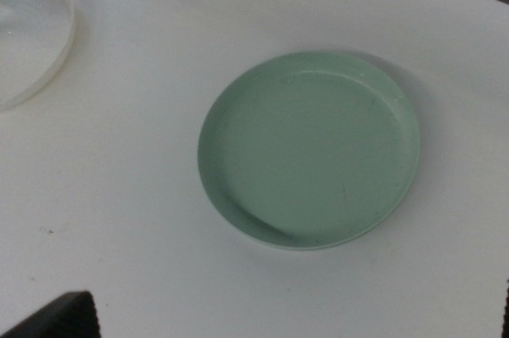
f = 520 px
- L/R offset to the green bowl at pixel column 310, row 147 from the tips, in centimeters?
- 1.6 cm right
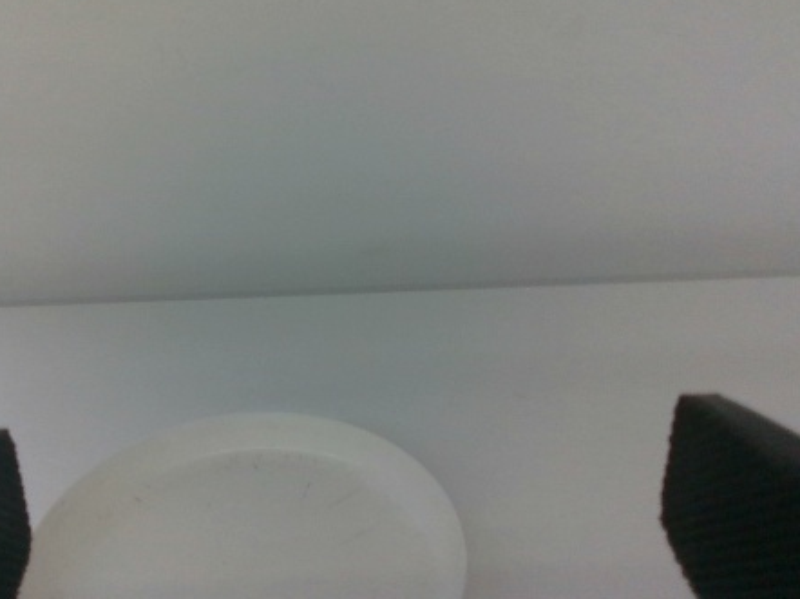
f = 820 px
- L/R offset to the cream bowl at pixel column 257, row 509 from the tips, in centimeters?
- 2.9 cm left
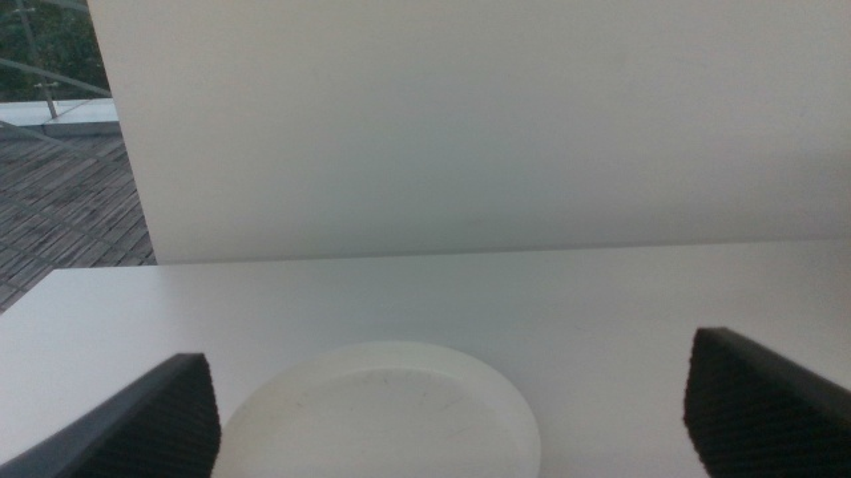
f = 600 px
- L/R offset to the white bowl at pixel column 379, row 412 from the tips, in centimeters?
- 3.4 cm left
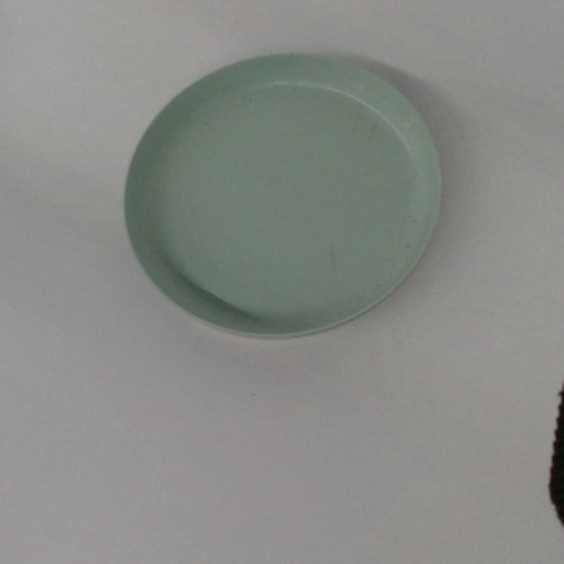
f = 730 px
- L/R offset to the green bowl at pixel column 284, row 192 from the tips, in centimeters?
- 1.8 cm right
